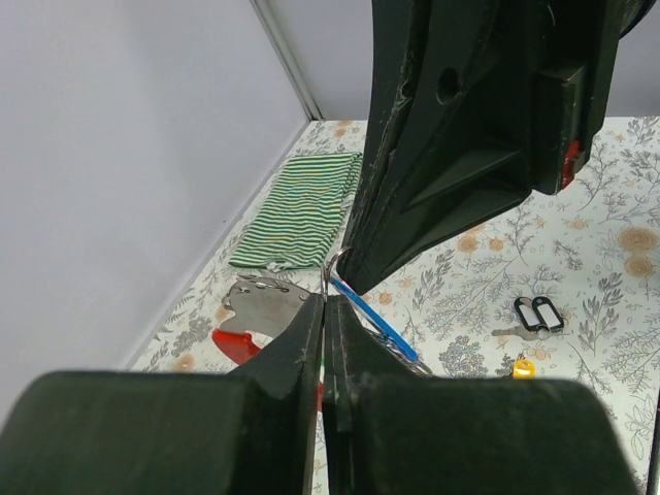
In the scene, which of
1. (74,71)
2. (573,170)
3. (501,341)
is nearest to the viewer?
(573,170)

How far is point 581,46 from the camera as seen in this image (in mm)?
118

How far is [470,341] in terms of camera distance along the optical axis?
49.3 centimetres

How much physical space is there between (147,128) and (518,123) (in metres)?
0.68

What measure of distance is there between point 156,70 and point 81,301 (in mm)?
402

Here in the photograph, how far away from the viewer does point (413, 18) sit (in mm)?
116

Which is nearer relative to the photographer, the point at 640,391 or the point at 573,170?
the point at 573,170

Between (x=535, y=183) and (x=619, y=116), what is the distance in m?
0.68

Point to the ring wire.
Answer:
(328,276)

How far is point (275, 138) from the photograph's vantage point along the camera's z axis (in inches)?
36.43

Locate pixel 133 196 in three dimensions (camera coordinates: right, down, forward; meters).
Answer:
(-0.339, -0.096, 0.680)

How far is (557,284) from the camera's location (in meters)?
0.49

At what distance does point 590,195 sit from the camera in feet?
1.81

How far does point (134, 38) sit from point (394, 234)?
0.68m

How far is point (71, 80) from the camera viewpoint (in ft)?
1.89

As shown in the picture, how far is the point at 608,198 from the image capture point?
538 millimetres

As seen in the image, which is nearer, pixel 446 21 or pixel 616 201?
pixel 446 21

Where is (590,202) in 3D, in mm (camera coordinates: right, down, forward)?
(354, -69, 545)
